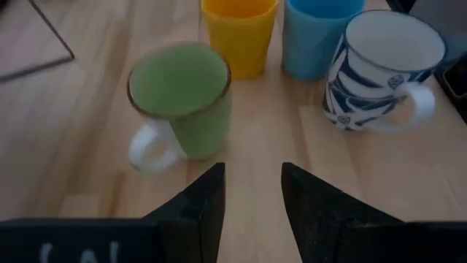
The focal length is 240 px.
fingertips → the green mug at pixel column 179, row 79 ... 0.157 metres
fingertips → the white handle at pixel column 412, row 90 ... 0.167 metres
